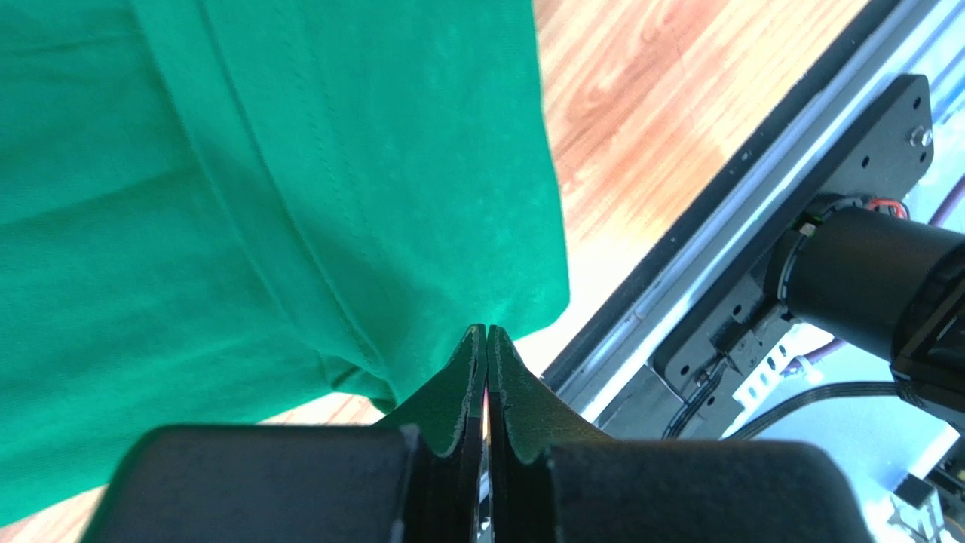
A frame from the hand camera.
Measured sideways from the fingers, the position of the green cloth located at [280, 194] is 5.6 centimeters to the left.
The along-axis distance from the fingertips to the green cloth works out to 2.0 centimeters.
